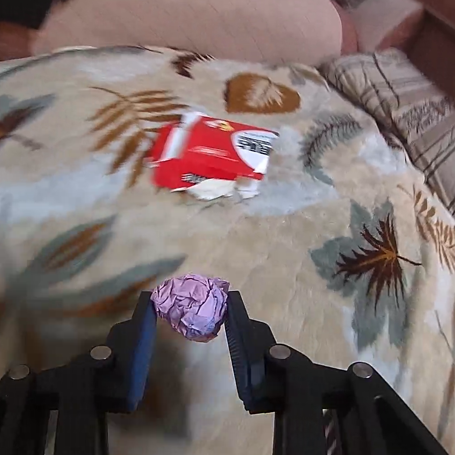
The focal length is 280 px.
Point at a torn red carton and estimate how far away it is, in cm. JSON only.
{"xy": [212, 153], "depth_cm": 18.7}
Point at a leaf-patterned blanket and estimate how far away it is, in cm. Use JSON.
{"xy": [12, 207], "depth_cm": 14.3}
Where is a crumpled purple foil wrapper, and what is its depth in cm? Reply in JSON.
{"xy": [190, 307], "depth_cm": 10.6}
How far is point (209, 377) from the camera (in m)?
0.125
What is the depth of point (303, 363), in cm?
6.9
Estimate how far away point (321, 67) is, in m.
0.471
